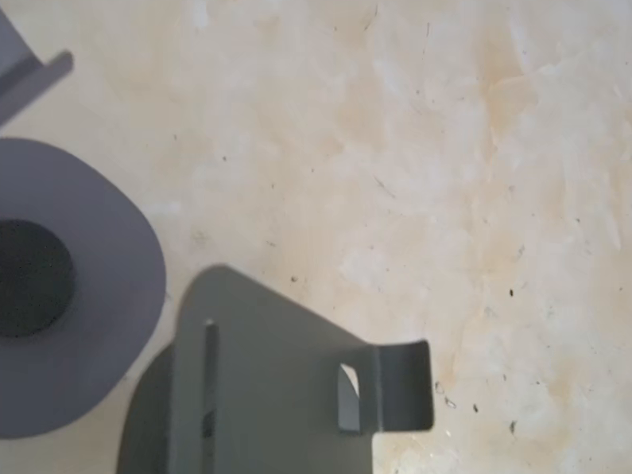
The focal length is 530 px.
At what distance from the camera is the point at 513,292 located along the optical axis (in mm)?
229

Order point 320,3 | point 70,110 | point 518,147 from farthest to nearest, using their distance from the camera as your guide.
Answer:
1. point 518,147
2. point 320,3
3. point 70,110

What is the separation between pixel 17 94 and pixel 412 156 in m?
0.157

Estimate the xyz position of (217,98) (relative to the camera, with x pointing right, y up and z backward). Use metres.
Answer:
(-0.036, 0.047, -0.200)

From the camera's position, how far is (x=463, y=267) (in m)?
0.223

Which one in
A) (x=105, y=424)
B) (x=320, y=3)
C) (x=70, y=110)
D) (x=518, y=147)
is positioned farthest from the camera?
(x=518, y=147)

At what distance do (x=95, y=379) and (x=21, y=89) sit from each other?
0.084 m

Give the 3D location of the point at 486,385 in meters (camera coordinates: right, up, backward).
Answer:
(0.068, -0.056, -0.211)

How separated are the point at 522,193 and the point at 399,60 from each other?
0.257 feet

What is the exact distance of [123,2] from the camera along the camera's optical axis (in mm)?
196

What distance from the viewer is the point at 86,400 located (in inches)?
6.08

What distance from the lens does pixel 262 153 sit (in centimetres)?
20.1

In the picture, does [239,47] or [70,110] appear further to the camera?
[239,47]

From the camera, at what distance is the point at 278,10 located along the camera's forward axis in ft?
0.728

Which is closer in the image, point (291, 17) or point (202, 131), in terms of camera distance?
point (202, 131)

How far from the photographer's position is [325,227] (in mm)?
203

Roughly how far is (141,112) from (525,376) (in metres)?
0.177

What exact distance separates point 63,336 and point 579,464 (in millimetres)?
203

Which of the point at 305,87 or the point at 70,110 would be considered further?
the point at 305,87

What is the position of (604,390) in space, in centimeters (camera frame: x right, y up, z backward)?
(12.6, -6.3, -23.5)

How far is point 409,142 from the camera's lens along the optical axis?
230 mm

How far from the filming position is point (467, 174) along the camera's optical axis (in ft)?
0.778

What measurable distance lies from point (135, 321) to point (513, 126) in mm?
188
